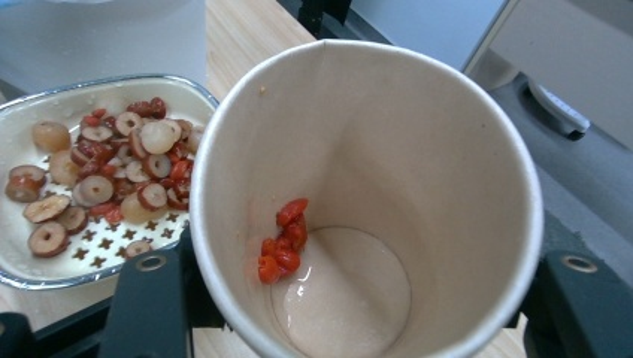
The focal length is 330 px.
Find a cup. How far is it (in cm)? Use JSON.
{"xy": [417, 149], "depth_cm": 11.8}
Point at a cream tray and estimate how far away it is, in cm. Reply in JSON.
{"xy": [45, 105], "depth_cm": 20.8}
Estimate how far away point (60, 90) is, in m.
0.21
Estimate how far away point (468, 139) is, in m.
0.09
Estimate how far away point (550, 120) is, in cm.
169.9
